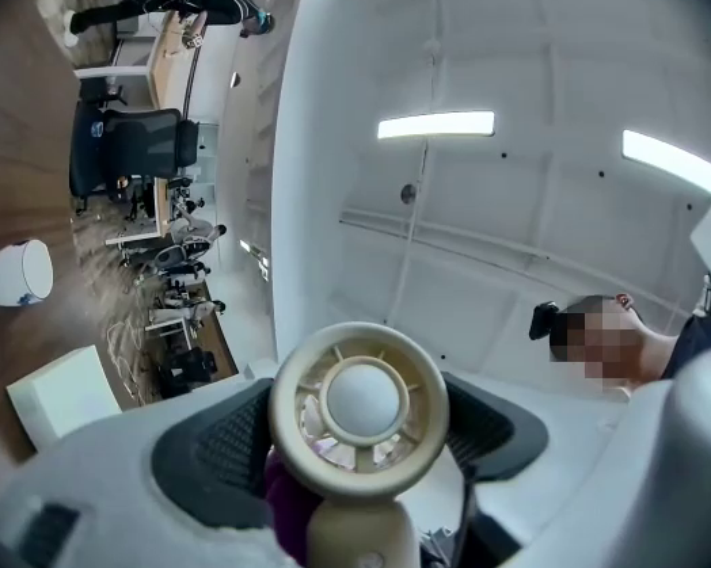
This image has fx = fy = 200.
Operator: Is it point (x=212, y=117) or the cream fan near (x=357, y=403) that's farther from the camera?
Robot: Point (x=212, y=117) is more distant.
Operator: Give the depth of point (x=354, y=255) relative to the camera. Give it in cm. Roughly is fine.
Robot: Roughly 356 centimeters from the viewpoint.
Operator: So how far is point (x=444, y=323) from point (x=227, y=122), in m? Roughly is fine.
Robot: Around 6.36 meters.
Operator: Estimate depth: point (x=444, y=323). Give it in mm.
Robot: It's about 2631 millimeters away.
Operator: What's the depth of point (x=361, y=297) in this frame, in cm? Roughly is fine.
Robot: I'd say 364 centimeters.
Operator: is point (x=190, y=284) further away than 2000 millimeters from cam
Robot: Yes
